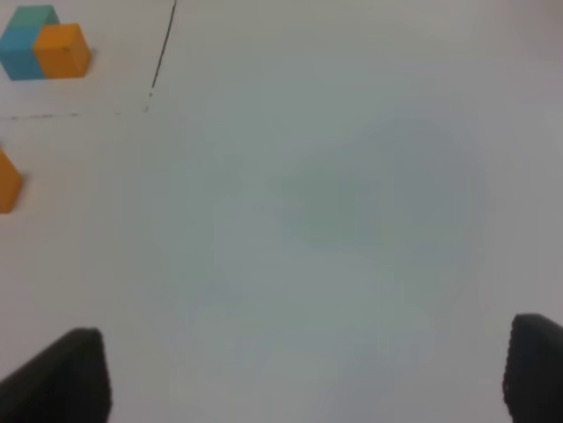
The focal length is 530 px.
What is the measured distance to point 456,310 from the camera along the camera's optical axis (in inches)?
15.26

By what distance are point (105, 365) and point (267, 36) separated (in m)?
0.543

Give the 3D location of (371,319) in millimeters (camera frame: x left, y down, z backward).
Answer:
(-63, 77, -384)

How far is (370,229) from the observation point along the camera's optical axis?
435 mm

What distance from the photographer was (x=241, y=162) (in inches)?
19.10

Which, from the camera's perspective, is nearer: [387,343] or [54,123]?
[387,343]

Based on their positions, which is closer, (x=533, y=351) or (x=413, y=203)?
(x=533, y=351)

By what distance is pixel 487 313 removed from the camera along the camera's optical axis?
1.265 ft

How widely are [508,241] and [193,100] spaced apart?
1.056 ft

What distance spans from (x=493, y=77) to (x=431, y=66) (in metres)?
0.062

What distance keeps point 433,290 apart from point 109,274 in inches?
9.63

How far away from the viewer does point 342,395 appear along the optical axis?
35.1cm

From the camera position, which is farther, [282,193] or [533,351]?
[282,193]

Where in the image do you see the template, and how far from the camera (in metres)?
(44, 52), 0.539 metres

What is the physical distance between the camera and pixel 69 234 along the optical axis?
1.433 ft

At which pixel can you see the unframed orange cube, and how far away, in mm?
[7,181], 450 mm

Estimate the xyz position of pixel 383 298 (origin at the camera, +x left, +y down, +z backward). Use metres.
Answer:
(-0.074, 0.063, -0.395)

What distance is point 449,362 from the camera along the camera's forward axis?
0.363m

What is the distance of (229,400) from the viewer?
35.0cm
